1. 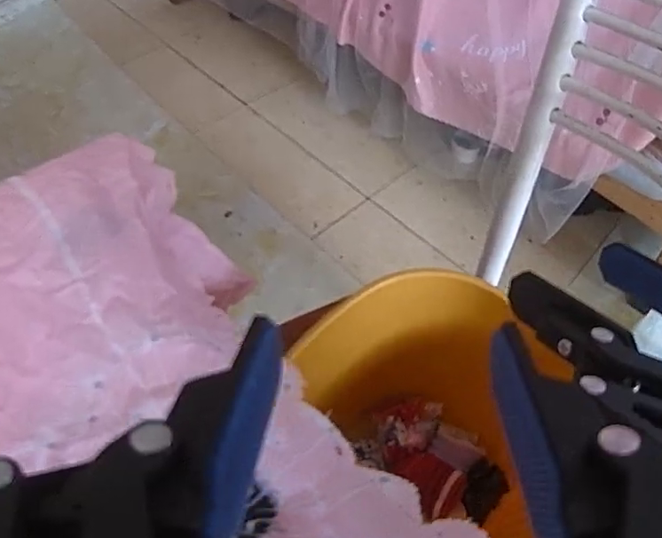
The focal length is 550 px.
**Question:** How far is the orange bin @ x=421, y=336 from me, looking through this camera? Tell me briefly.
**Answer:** 45.7 centimetres from the camera.

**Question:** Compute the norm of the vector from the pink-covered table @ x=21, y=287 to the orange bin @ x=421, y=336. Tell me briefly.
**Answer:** Somewhere around 31.6 centimetres.

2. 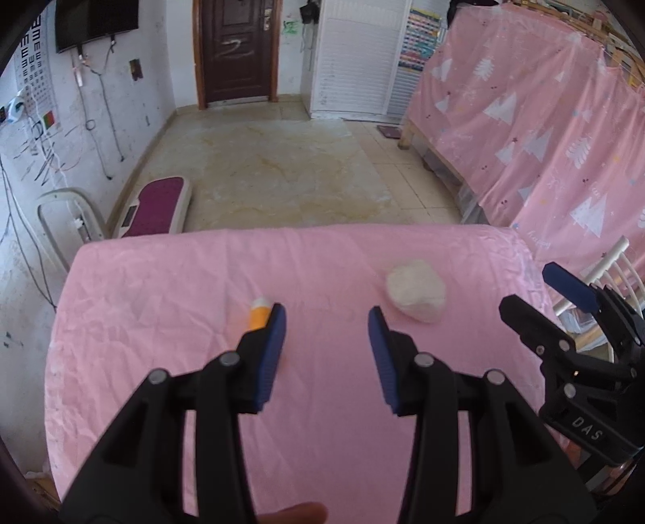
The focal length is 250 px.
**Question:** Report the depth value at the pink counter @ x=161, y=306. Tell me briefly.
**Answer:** Maybe 17.1 centimetres.

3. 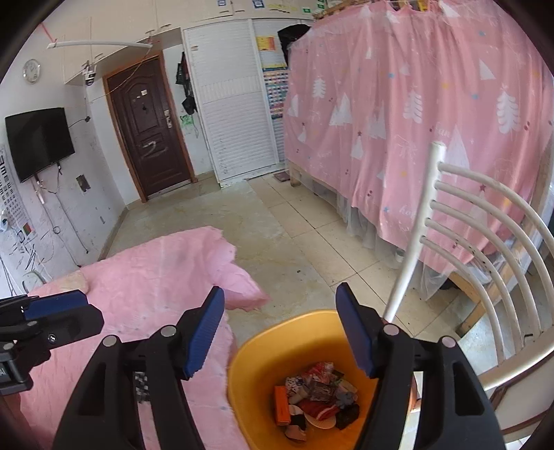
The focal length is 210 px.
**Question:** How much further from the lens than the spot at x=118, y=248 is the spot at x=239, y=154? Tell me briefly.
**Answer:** 53.7 centimetres farther.

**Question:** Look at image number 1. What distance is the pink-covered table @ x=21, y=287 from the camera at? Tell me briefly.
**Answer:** 25.1 centimetres or so.

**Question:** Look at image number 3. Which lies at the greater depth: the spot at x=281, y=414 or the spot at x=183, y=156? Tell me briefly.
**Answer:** Farther: the spot at x=183, y=156

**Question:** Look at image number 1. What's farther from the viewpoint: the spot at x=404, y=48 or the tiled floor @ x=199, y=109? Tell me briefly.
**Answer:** The tiled floor @ x=199, y=109, by depth.

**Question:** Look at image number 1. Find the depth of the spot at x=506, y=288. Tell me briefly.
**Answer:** 115.9 centimetres.

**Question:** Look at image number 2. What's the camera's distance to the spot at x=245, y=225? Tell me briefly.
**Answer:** Depth: 123.4 centimetres.

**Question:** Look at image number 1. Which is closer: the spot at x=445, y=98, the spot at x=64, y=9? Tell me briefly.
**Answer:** The spot at x=445, y=98, I think.

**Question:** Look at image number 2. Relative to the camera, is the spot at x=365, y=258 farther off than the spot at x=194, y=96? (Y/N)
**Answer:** N

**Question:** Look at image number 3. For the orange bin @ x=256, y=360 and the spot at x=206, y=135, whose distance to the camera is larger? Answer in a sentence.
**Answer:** The spot at x=206, y=135, it's more distant.

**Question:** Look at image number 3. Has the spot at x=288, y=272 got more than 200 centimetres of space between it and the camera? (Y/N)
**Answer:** N

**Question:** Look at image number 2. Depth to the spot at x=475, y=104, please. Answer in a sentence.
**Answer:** The depth is 110.5 centimetres.

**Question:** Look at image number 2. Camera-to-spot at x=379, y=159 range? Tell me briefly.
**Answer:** Maybe 177.1 centimetres.

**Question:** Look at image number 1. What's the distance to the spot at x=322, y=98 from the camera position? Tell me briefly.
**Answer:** 153.2 centimetres or so.

